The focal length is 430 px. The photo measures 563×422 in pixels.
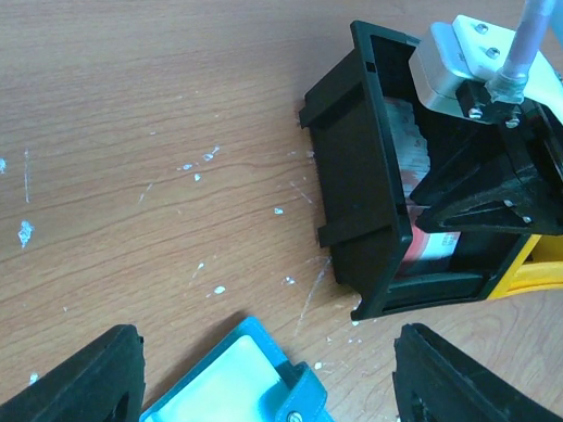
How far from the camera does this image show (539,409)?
6.1cm

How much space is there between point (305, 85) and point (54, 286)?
22.9 cm

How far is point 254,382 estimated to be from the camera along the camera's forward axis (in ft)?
0.759

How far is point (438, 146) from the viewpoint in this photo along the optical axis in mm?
338

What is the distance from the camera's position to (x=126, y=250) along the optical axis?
23.3 cm

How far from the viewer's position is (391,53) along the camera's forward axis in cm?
28.9

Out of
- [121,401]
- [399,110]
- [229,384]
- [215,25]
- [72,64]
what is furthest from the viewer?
[399,110]

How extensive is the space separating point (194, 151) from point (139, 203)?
1.98 inches

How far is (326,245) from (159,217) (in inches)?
4.39

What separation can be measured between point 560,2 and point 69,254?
72.1 cm

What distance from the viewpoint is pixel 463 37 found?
0.618ft

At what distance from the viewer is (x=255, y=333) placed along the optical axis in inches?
9.66

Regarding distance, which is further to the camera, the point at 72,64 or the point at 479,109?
the point at 72,64

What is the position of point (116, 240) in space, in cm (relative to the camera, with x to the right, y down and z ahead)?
(-9.1, 1.6, 23.1)

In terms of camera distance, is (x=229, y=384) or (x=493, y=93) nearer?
(x=493, y=93)

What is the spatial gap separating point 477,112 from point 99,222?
0.643ft

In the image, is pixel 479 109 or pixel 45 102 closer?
pixel 479 109

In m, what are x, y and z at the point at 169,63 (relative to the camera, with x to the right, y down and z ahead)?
(-0.075, -0.099, 0.278)

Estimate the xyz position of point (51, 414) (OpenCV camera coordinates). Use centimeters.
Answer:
(-3.3, 3.0, 6.1)

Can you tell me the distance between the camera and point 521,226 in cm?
24.9

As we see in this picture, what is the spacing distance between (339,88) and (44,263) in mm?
200

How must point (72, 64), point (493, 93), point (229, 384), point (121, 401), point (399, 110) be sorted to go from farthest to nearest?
point (399, 110), point (72, 64), point (229, 384), point (493, 93), point (121, 401)

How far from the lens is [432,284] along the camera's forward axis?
0.915ft
